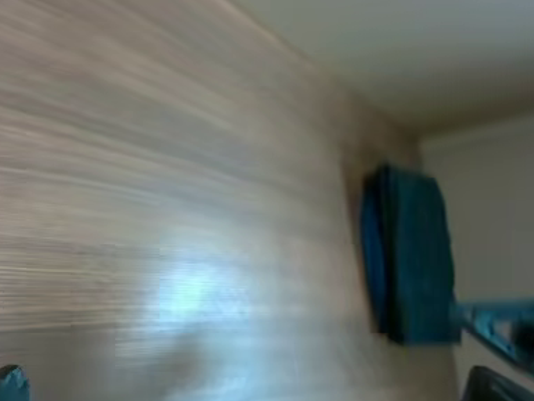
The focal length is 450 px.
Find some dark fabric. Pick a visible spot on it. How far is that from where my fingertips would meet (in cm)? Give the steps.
Where the fingertips would meet: pixel (243, 388), depth ≈ 9.5 cm
Dark fabric: pixel (407, 243), depth ≈ 68.7 cm
Ahead = object depth − fingertip depth = 68.7 − 9.5 = 59.2 cm
Right of the fingertips ≈ 24.3 cm
Down from the fingertips ≈ -1.1 cm
Straight-line distance = √(ahead² + right² + down²) = √(59.2² + 24.3² + (-1.1)²) = 64.0 cm
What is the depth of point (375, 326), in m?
0.672
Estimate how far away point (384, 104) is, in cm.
84.0
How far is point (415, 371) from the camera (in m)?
0.757
